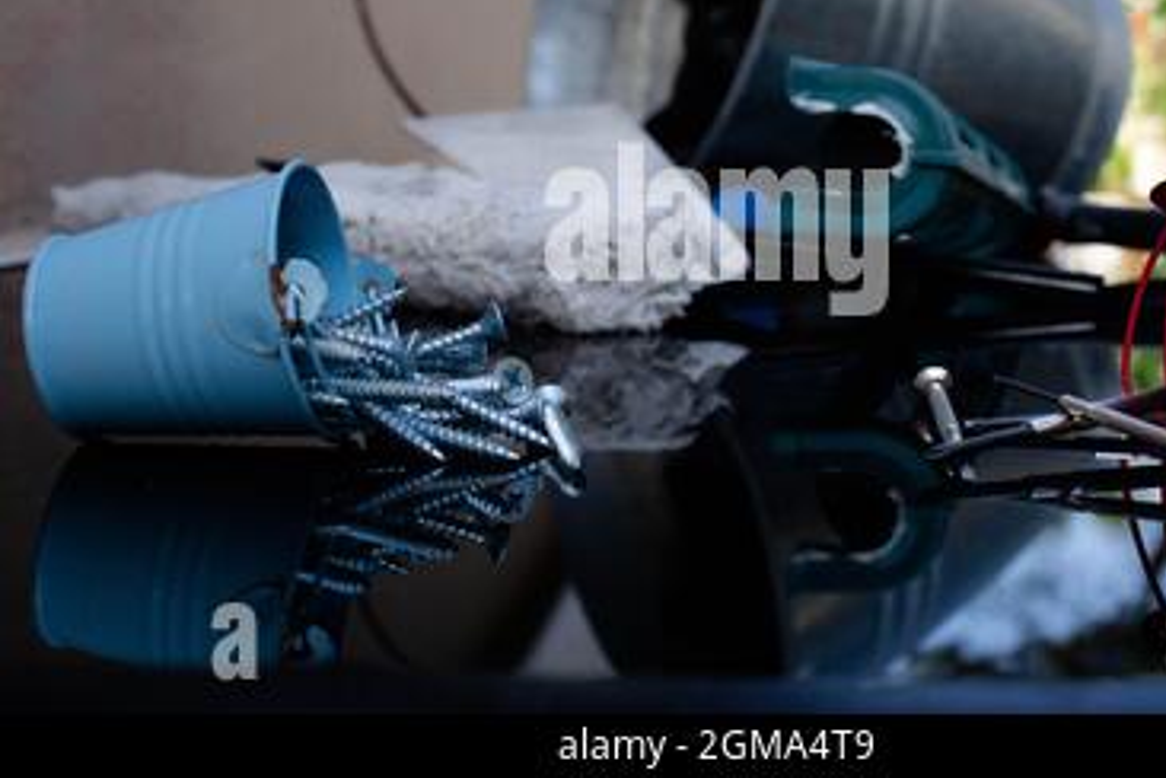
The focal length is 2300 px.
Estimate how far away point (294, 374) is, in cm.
43.2
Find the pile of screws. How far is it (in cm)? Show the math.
Position in the image: (428, 384)
Opposite edges: (288, 320), (578, 454)
Apparent span = sqrt((578 - 288)**2 + (454 - 320)**2) = 319 px
Actual span ~ 6.3 cm
Depth = focal length * actual span / apparent span = 2300 * 6.3 / 319 = 45.4 cm
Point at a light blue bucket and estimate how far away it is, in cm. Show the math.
Position in the image: (183, 314)
Opposite edges: (36, 384), (342, 237)
Apparent span = sqrt((342 - 36)**2 + (384 - 237)**2) = 339 px
Actual span ~ 6.5 cm
Depth = focal length * actual span / apparent span = 2300 * 6.5 / 339 = 44.1 cm
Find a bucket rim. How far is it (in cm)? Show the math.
Position in the image: (275, 263)
Opposite edges: (301, 161), (313, 432)
Apparent span = sqrt((313 - 301)**2 + (432 - 161)**2) = 271 px
Actual span ~ 5.5 cm
Depth = focal length * actual span / apparent span = 2300 * 5.5 / 271 = 46.7 cm
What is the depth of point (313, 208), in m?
0.487
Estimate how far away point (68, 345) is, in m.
0.444
